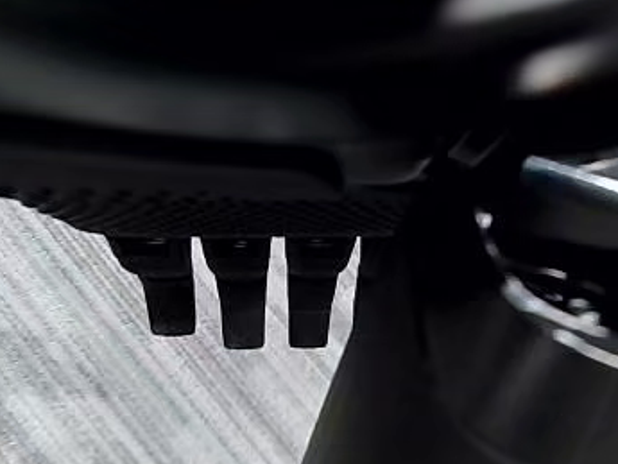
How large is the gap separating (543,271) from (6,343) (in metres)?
0.672

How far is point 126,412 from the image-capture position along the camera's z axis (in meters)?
0.613

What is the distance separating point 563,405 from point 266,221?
4.9 centimetres

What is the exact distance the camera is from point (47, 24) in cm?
4.9

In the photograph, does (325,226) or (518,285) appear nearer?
(518,285)

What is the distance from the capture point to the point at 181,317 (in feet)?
0.534

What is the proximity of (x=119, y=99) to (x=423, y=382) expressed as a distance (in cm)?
4.4

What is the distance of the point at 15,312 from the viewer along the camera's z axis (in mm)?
622

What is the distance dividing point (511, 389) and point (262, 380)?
64.1cm

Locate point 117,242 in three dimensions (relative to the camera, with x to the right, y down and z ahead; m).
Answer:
(-0.043, 0.003, 0.120)

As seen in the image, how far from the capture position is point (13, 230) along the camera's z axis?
65.0cm

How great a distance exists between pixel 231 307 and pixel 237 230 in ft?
0.247

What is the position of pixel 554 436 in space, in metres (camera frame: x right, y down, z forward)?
(0.024, 0.020, 0.052)

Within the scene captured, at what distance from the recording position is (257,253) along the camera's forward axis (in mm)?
134

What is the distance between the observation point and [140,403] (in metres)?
0.621

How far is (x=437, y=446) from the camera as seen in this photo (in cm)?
5.9

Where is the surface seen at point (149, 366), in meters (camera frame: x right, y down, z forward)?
(-0.192, 0.162, 0.637)

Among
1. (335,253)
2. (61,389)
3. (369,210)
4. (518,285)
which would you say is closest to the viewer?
(518,285)

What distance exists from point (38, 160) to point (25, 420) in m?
0.637

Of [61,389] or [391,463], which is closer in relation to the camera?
[391,463]

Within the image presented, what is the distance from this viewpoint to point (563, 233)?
0.061 metres

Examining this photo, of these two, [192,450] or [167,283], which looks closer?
[167,283]

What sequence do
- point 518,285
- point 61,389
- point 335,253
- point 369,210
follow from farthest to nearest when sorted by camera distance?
point 61,389, point 335,253, point 369,210, point 518,285
